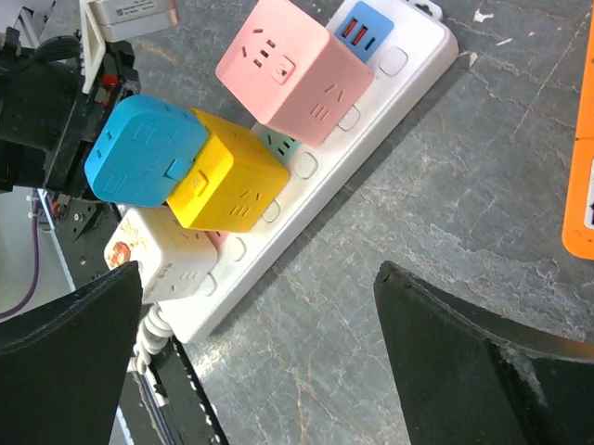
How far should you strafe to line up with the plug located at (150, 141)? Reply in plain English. About 6.0 cm to the left, I think.
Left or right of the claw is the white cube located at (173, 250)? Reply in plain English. That's left.
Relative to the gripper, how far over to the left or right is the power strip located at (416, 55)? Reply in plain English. About 9.1 cm to the right.
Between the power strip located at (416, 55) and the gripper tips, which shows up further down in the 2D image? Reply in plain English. The gripper tips are further down in the 2D image.
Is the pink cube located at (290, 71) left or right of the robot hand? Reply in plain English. right
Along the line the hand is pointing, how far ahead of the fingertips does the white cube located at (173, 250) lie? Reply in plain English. About 8.1 cm, forward only.
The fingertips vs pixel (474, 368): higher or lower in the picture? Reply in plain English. In the picture, the fingertips appear higher than pixel (474, 368).
